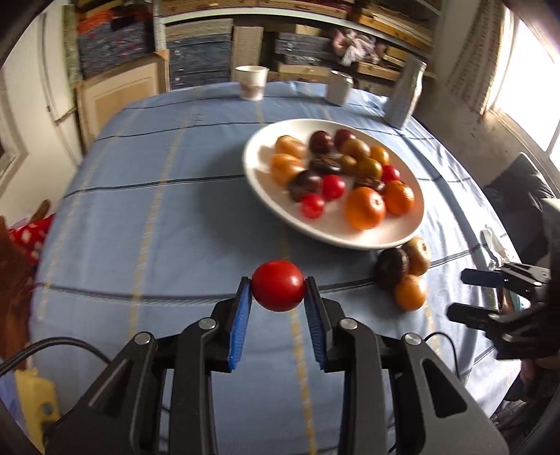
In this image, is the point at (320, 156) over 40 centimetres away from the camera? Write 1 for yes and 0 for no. 0
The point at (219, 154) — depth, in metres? 0.310 metres
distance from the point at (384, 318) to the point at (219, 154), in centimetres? 31.1 centimetres
